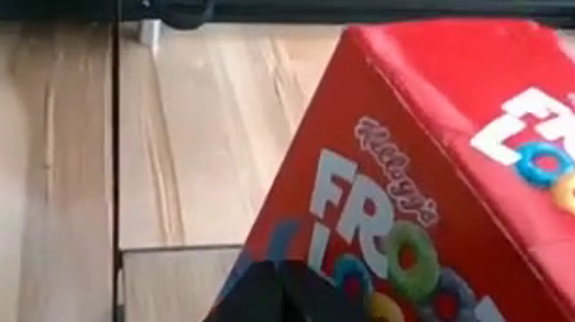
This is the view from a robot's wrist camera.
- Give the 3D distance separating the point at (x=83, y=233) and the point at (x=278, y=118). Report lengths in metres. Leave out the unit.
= 0.120
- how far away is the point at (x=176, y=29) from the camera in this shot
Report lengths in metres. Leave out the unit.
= 0.345
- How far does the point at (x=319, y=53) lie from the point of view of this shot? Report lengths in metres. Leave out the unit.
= 0.368
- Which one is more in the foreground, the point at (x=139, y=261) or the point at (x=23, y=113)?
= point at (x=139, y=261)
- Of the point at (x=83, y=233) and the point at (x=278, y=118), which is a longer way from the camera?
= point at (x=278, y=118)
